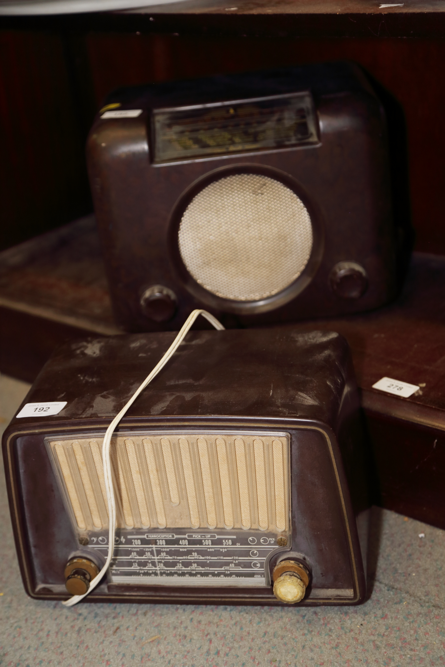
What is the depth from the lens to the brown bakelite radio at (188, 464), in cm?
125.5
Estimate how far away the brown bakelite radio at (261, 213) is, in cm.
140.5
